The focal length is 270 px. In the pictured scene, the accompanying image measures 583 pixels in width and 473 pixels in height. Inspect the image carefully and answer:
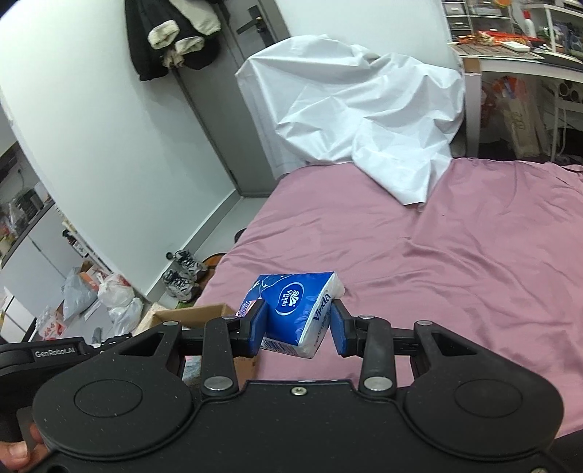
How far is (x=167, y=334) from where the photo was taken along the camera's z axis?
0.079m

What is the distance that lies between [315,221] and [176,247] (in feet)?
3.736

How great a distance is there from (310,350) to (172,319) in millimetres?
333

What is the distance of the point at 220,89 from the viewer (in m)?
1.223

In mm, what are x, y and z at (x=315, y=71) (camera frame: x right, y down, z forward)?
(50, -503, 703)

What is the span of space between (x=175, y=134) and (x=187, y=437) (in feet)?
5.190

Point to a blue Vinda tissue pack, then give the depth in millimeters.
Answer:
[295, 309], 126 millimeters

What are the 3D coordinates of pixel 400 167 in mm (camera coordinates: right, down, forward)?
(217, -152, 538)

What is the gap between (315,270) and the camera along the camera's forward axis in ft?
1.457

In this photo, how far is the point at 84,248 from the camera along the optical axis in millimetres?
1174

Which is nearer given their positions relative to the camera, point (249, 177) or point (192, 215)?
point (192, 215)

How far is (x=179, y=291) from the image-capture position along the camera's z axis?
46.20 inches

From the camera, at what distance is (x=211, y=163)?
1.572 metres

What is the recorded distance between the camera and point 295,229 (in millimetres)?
544

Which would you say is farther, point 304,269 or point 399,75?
point 399,75

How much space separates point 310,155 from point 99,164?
1.039m

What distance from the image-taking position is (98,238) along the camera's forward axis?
1.043 metres

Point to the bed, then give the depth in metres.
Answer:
(456, 255), 0.353 metres

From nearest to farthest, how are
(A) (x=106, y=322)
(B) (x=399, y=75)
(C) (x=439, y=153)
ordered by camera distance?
(C) (x=439, y=153)
(B) (x=399, y=75)
(A) (x=106, y=322)

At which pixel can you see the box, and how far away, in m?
(193,315), 0.360 m
